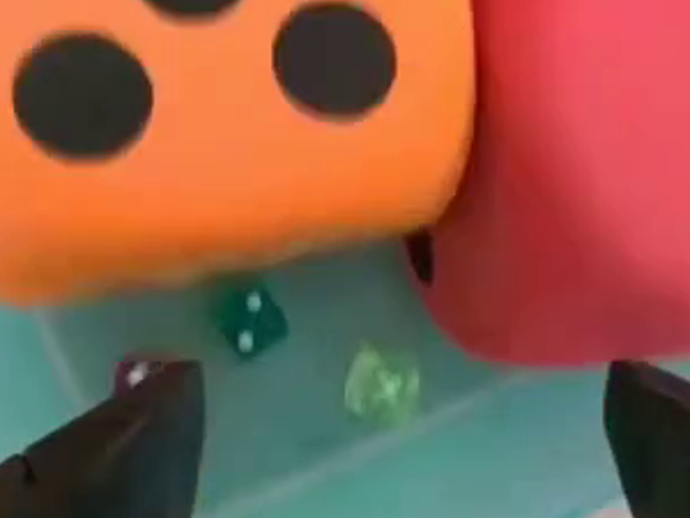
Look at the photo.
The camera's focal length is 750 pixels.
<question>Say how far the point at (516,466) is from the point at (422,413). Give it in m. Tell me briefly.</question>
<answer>approx 0.028 m</answer>
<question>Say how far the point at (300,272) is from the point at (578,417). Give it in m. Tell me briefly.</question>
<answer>approx 0.079 m</answer>
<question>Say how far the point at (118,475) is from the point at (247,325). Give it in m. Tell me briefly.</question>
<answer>approx 0.096 m</answer>
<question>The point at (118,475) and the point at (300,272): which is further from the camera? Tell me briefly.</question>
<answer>Farther: the point at (300,272)</answer>
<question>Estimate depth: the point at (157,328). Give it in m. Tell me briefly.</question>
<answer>Roughly 0.168 m.</answer>
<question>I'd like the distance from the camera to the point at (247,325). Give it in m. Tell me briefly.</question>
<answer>It's 0.171 m away.</answer>
